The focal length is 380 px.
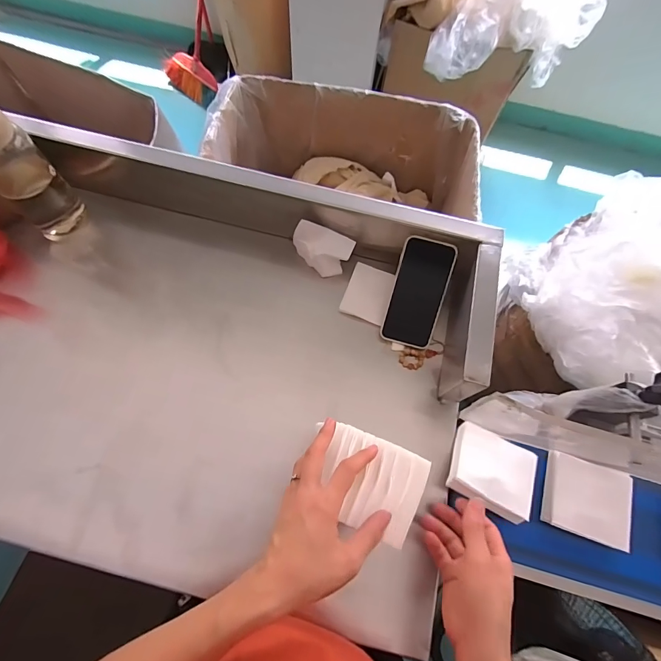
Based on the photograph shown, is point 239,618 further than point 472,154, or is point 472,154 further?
point 472,154

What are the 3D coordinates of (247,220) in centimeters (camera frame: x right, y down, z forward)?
(-12.8, -16.9, 58.0)

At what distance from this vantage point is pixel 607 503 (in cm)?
48.0

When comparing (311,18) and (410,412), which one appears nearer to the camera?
(410,412)

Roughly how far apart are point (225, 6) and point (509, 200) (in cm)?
153.5

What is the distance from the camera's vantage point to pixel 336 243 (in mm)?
562

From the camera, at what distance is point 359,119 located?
92.3 cm

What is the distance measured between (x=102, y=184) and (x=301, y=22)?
1.23 m

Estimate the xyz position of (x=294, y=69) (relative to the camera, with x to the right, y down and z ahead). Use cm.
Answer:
(-14.9, -107.8, 155.5)

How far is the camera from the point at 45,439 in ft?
1.54

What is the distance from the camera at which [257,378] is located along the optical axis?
21.84 inches

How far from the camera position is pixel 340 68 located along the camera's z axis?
1.55 metres

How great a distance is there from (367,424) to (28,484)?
430 mm

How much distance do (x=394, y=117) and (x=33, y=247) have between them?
2.606ft

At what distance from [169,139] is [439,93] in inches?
43.64

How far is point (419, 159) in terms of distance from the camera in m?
1.00

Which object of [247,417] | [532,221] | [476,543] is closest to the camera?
[476,543]

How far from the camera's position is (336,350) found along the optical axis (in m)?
0.57

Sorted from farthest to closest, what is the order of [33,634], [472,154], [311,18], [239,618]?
[311,18] > [33,634] > [472,154] > [239,618]

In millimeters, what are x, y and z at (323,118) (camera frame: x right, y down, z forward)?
(-17, -517, 918)

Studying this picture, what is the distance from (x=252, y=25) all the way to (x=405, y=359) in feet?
5.17

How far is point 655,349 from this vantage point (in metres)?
0.72

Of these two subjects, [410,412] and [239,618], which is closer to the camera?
[239,618]
